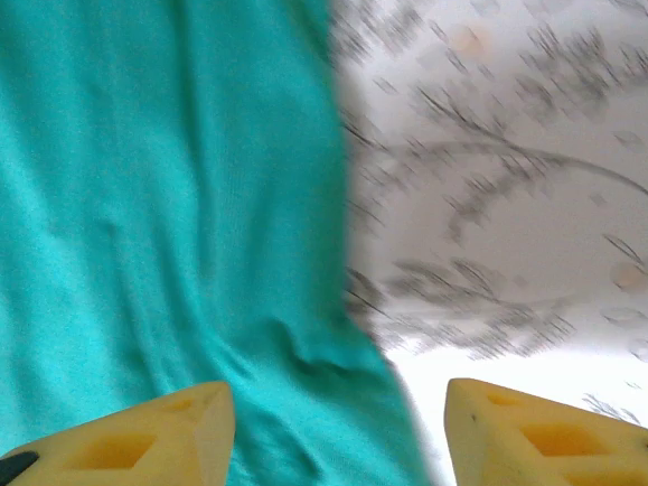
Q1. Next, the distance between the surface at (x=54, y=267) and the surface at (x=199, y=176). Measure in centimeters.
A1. about 7.4 cm

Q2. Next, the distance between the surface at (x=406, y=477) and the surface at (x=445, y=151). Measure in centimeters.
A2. about 11.2 cm

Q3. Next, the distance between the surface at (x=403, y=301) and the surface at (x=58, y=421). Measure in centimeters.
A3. about 14.7 cm

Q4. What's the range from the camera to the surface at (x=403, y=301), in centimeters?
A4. about 14.8 cm

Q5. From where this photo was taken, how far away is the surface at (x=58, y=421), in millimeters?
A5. about 179 mm

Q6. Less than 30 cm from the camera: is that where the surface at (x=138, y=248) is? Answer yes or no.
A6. yes

